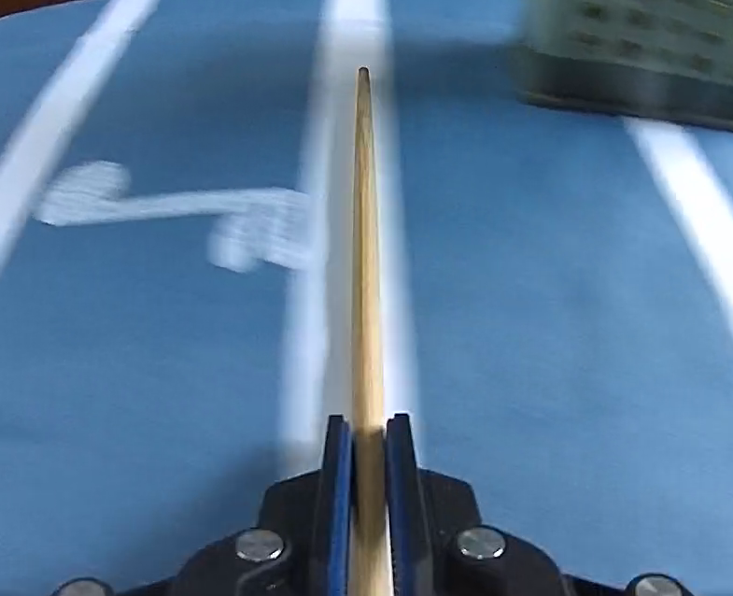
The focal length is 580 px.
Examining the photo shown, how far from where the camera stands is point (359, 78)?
0.225 meters

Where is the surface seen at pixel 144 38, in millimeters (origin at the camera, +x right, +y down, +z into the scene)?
(-114, -133, 258)

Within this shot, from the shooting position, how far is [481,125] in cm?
21.0

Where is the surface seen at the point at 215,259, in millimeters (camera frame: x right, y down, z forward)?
(-45, -12, 167)

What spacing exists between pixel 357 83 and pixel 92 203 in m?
0.116

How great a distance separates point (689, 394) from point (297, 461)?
10.6 centimetres

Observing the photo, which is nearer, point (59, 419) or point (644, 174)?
point (59, 419)

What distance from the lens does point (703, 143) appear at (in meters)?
0.214

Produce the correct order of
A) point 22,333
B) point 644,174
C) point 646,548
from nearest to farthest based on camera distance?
point 646,548 → point 22,333 → point 644,174

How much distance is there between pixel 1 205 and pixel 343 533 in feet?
0.599

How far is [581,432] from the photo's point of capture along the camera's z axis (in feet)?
0.437

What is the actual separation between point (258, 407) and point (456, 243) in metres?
0.077

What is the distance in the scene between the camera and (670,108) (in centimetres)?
21.8

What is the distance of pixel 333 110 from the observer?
0.703ft

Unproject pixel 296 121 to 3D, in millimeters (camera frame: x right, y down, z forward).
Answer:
(-27, -67, 209)

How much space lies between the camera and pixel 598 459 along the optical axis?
12.9cm

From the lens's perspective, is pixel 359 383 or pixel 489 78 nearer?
pixel 359 383

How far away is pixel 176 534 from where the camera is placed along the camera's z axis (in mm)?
116

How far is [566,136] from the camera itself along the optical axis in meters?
0.208

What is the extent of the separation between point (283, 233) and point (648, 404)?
11.7 cm

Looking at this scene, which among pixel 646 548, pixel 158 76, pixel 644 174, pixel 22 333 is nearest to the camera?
pixel 646 548

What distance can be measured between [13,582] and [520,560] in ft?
0.376

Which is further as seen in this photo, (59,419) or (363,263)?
(363,263)
